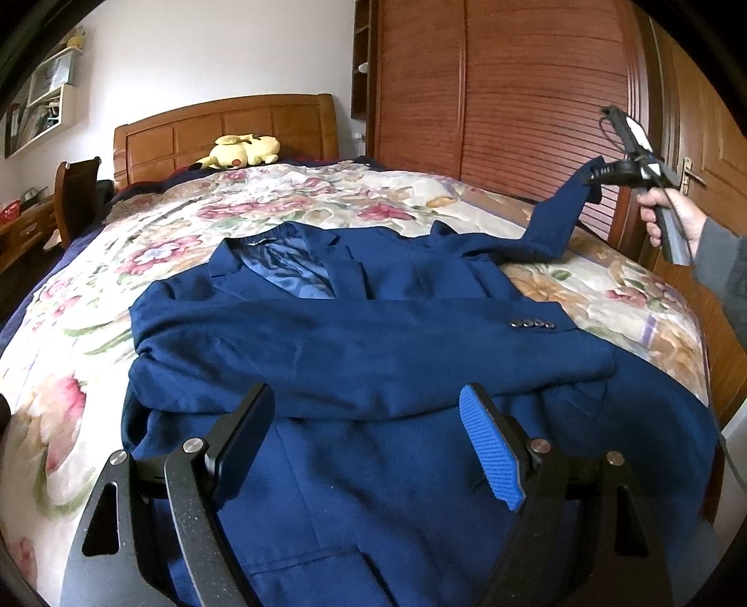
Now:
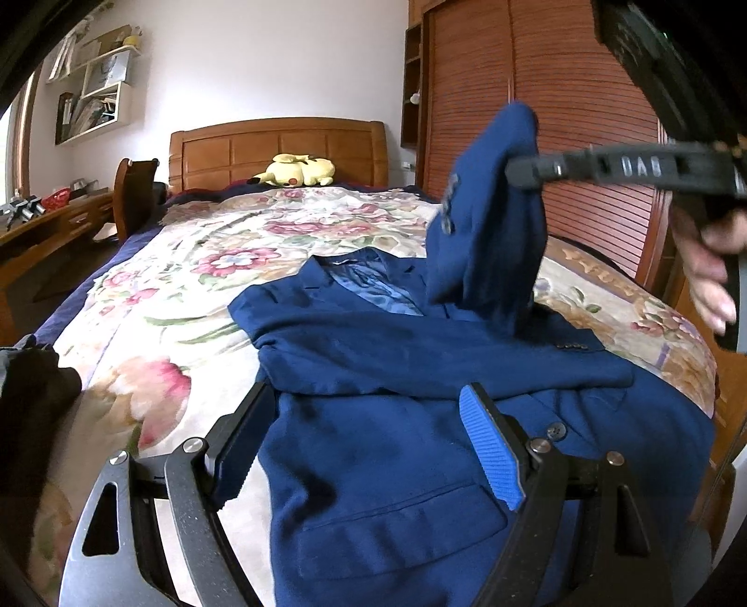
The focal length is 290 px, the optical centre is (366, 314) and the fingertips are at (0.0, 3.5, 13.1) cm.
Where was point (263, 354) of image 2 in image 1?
[133, 364]
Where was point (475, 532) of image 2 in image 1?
out of view
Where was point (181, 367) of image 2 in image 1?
[80, 383]
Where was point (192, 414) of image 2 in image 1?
[83, 435]
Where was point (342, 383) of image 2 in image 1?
[201, 399]
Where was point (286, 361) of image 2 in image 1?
[150, 373]
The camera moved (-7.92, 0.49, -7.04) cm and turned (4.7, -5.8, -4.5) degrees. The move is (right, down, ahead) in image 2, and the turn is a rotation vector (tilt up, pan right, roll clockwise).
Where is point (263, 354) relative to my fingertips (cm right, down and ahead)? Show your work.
In image 1: (133, 364)
Lens distortion: too large to triangulate
Estimated depth ≈ 26.9 cm
Right of the camera ≈ -10.1 cm
Down from the camera ≈ 3.9 cm
From the fingertips = (right, down, depth) − fingertips = (-10.1, 3.9, 26.9) − (0.0, 3.5, 13.1) = (-10.1, 0.4, 13.8) cm
Between the fingers? no
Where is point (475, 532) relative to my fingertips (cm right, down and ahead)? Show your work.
In image 1: out of view, so can't triangulate
Estimated depth ≈ 13.1 cm
Right of the camera ≈ 6.7 cm
Down from the camera ≈ 13.4 cm
From the fingertips = (right, down, depth) − fingertips = (6.7, 13.4, 13.1) − (0.0, 3.5, 13.1) = (6.7, 9.9, 0.0) cm
Between the fingers? no
